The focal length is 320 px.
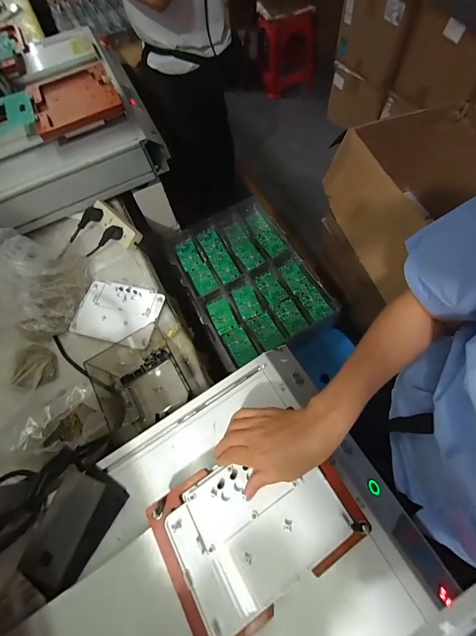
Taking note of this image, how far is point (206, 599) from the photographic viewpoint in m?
0.383

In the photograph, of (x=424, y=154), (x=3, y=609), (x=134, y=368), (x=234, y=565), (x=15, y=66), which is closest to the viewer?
(x=234, y=565)

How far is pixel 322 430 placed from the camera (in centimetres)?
36.1

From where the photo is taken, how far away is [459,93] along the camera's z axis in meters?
1.095

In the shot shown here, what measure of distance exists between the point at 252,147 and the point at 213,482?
177.9 centimetres

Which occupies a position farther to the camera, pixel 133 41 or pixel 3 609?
pixel 133 41

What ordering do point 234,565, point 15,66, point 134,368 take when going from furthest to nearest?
point 15,66, point 134,368, point 234,565

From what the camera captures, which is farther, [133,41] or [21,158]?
[133,41]

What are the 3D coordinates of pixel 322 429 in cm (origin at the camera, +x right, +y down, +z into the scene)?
(9.4, 11.7, 36.2)

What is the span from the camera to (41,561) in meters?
0.465

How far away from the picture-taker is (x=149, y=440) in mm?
509

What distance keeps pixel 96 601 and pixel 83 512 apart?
9.9cm

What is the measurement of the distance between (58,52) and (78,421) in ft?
3.241

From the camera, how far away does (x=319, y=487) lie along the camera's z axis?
407 mm

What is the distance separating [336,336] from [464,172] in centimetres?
70.8

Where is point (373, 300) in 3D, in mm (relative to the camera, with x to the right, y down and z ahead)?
(439, -68, 1001)

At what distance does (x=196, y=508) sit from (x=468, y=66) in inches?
61.06

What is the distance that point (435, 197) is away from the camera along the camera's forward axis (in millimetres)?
1060

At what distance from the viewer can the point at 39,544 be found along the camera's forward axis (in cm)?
47.0

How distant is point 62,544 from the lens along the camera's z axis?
47.0cm

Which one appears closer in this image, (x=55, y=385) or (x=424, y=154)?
(x=55, y=385)

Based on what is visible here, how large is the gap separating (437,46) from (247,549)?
1.588m

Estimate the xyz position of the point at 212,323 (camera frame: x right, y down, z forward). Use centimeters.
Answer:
(-6.9, 0.3, 89.8)
